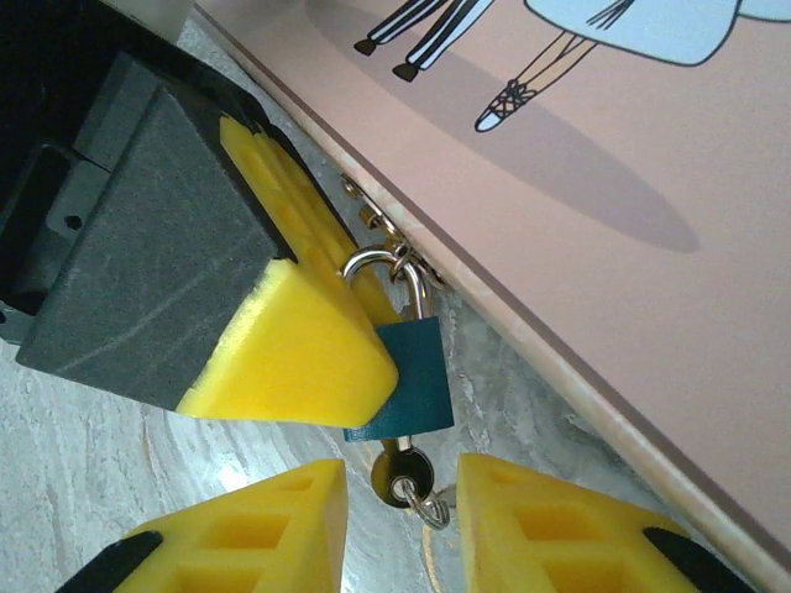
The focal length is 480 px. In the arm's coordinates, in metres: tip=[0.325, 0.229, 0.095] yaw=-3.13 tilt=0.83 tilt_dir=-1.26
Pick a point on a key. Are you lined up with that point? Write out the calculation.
Key: pixel (402, 473)
Where the gripper would land if it went straight down: (422, 477)
Gap right in the picture: about -0.004 m
Gap up in the picture: about 0.001 m
Picture right, in the arm's axes = (cos(yaw), sin(yaw)) = (cos(-3.13), sin(-3.13)) = (-1.000, -0.012)
Picture up, in the arm's axes = (-sin(yaw), cos(yaw)) = (0.012, -1.000)
Move = gap right * picture right + gap up * picture up = -0.004 * (-1.000, -0.012) + 0.001 * (0.012, -1.000) = (0.004, -0.001) m
New position = tip + move = (0.325, 0.229) + (0.004, -0.001) = (0.329, 0.228) m
Distance to move = sqrt(0.004^2 + (-0.001)^2) = 0.004 m
Lined up (within 0.02 m)? 0.004 < 0.02, so yes
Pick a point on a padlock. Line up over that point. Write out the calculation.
Padlock: pixel (414, 371)
Where the gripper would land if it went straight down: (422, 477)
Gap right in the picture: about 0.002 m
Gap up in the picture: about 0.022 m
Picture right, in the arm's axes = (cos(yaw), sin(yaw)) = (cos(-3.13), sin(-3.13)) = (-1.000, -0.012)
Picture up, in the arm's axes = (-sin(yaw), cos(yaw)) = (0.012, -1.000)
Move = gap right * picture right + gap up * picture up = 0.002 * (-1.000, -0.012) + 0.022 * (0.012, -1.000) = (-0.002, -0.022) m
New position = tip + move = (0.325, 0.229) + (-0.002, -0.022) = (0.323, 0.207) m
Distance to move = sqrt((-0.002)^2 + (-0.022)^2) = 0.022 m
Lined up to begin with (within 0.02 m)? 0.022 >= 0.02, so no
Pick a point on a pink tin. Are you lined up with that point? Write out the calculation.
Pink tin: pixel (593, 210)
Where the gripper would land if it went straight down: (422, 477)
Gap right in the picture: about 0.041 m
Gap up in the picture: about 0.045 m
Picture right, in the arm's axes = (cos(yaw), sin(yaw)) = (cos(-3.13), sin(-3.13)) = (-1.000, -0.012)
Picture up, in the arm's axes = (-sin(yaw), cos(yaw)) = (0.012, -1.000)
Move = gap right * picture right + gap up * picture up = 0.041 * (-1.000, -0.012) + 0.045 * (0.012, -1.000) = (-0.040, -0.045) m
New position = tip + move = (0.325, 0.229) + (-0.040, -0.045) = (0.285, 0.184) m
Distance to move = sqrt((-0.040)^2 + (-0.045)^2) = 0.060 m
Lined up (within 0.02 m)? 0.060 >= 0.02, so no
